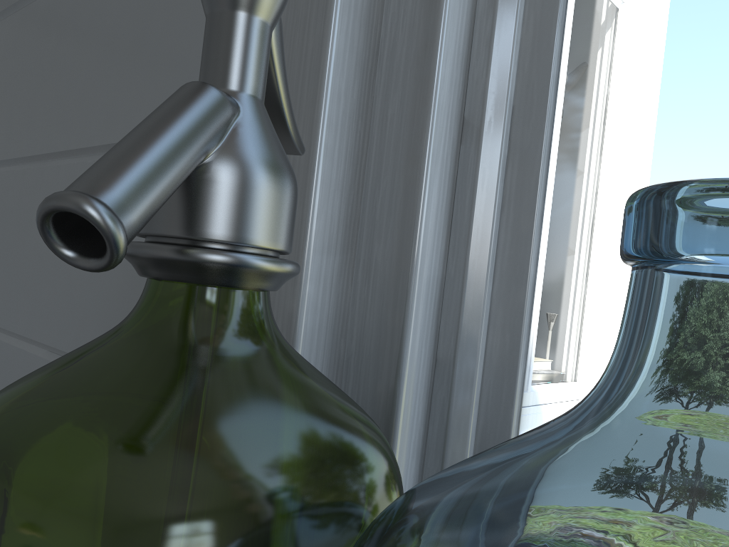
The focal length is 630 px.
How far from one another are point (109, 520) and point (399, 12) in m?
3.91

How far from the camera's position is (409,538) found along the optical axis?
598 centimetres

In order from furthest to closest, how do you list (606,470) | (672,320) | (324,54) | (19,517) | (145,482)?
(672,320) → (606,470) → (145,482) → (19,517) → (324,54)

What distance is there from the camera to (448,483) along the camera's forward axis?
2.11 meters

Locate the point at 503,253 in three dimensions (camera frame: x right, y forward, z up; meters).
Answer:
(0.06, 0.28, 0.01)

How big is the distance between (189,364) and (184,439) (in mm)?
2439

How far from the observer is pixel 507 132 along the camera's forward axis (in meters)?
0.28

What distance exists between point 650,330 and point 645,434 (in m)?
1.10

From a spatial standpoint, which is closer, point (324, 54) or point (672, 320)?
point (324, 54)

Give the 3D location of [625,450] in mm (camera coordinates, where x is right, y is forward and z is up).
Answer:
(2651, 6414, -1681)

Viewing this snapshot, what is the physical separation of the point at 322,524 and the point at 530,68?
3588 mm

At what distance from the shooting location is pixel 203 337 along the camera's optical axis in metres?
5.98

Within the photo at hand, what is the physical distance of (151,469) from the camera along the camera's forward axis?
3.67 meters

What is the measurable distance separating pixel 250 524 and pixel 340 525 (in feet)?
2.39

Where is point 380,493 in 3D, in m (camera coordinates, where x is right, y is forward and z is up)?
(0.07, 2.74, -0.90)

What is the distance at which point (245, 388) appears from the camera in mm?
3441

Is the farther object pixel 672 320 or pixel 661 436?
pixel 672 320

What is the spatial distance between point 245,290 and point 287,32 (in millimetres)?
3475

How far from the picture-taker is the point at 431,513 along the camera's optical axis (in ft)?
17.4

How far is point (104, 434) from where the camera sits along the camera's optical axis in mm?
3295

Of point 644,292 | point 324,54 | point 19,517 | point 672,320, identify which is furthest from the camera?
point 672,320

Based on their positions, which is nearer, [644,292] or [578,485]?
[644,292]

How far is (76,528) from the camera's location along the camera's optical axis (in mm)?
3398
